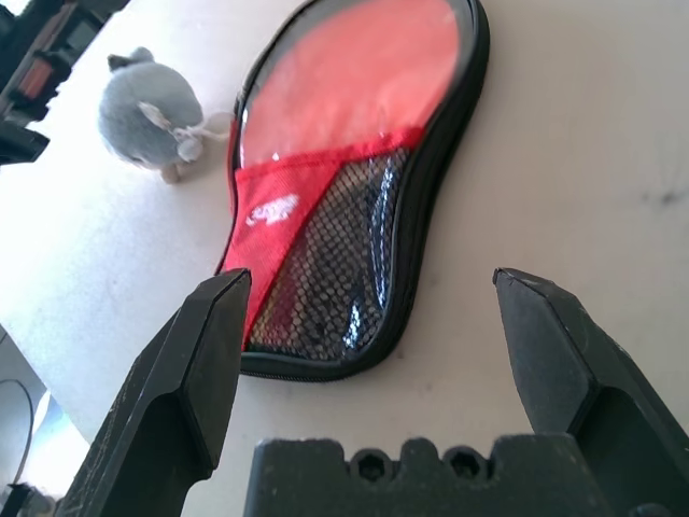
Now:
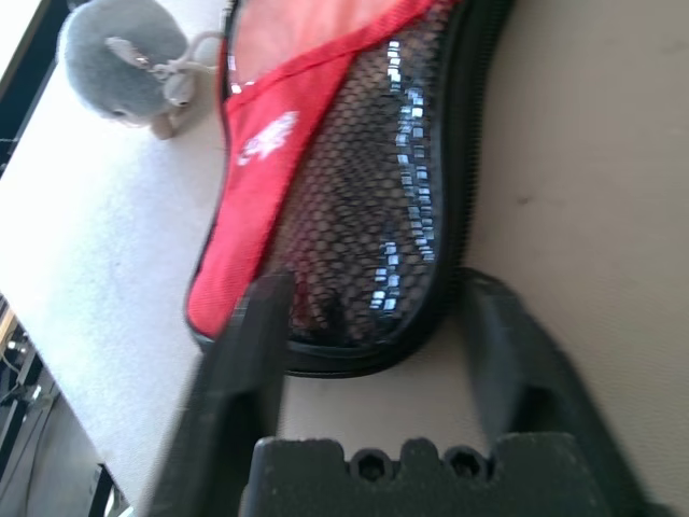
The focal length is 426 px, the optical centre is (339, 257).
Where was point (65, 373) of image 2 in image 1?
[51, 372]
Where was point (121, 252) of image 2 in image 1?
[118, 272]
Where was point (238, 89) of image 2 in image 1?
[247, 164]
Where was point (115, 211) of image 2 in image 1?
[115, 235]
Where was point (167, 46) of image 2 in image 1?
[186, 114]
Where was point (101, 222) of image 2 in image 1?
[100, 243]
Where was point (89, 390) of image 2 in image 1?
[78, 389]
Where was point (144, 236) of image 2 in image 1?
[143, 261]
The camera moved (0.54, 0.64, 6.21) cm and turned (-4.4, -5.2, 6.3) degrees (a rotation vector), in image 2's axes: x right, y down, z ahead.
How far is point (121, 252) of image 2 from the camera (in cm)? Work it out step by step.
Same point in image 1: (118, 272)
Lens distortion: small
With the camera's turn undone = (118, 272) rotated by (4.4, 5.2, -6.3) degrees = (166, 260)
Shift in x = 166 − 121 = 45 px
Pixels from centre = 166 − 339 = -173 px
Depth = (focal length × move right − pixels from centre × move ahead) ÷ shift = (426 × 0.54 − (-173) × 6.21) ÷ 45 = (230.04 − (-1074.33)) ÷ 45 = 1304.37 ÷ 45 = 29.0 cm
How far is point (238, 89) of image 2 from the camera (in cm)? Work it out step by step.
Same point in image 1: (247, 164)
Lens distortion: small
With the camera's turn undone = (247, 164) rotated by (4.4, 5.2, -6.3) degrees = (274, 140)
Shift in y = 140 − 89 = 51 px
Pixels from centre = 140 − 257 = -117 px
Depth = (focal length × move down − pixels from centre × move ahead) ÷ shift = (426 × 0.64 − (-117) × 6.21) ÷ 51 = (272.64 − (-726.57)) ÷ 51 = 999.21 ÷ 51 = 19.6 cm
